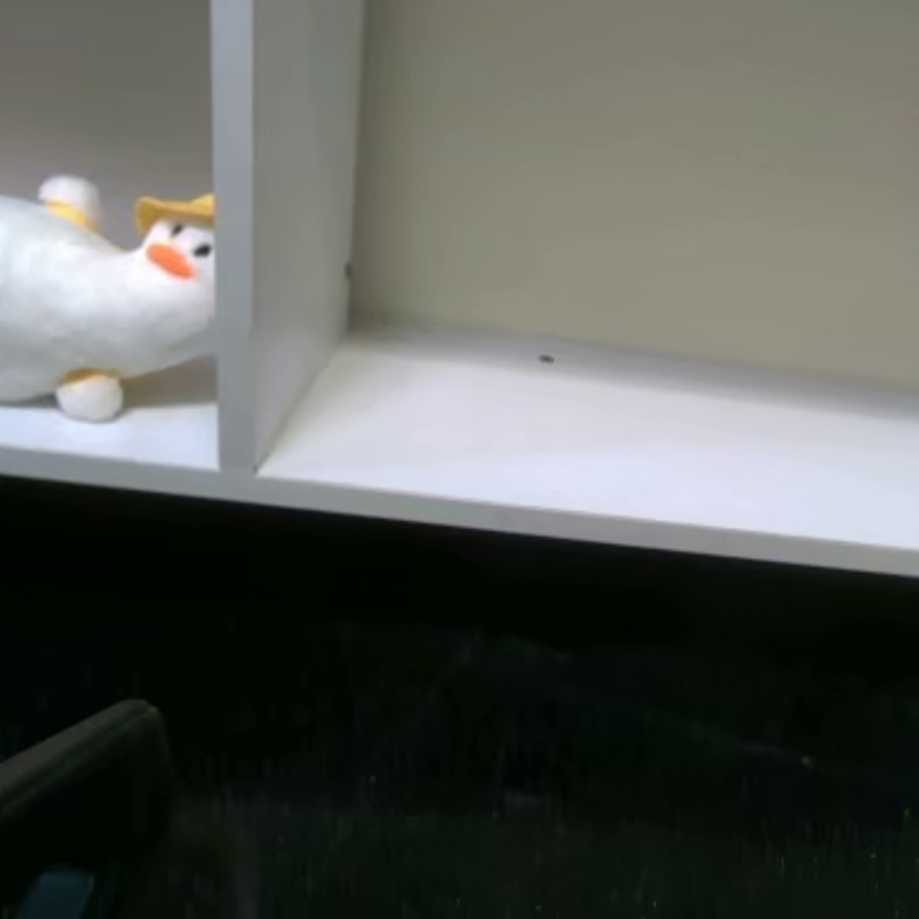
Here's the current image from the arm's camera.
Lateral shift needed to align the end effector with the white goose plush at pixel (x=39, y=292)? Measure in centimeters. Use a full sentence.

Measured sideways from the fingers, the position of the white goose plush at pixel (x=39, y=292) is 21 cm left.

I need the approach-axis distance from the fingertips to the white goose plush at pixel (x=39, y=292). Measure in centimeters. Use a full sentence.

The along-axis distance from the fingertips to the white goose plush at pixel (x=39, y=292) works out to 23 cm.

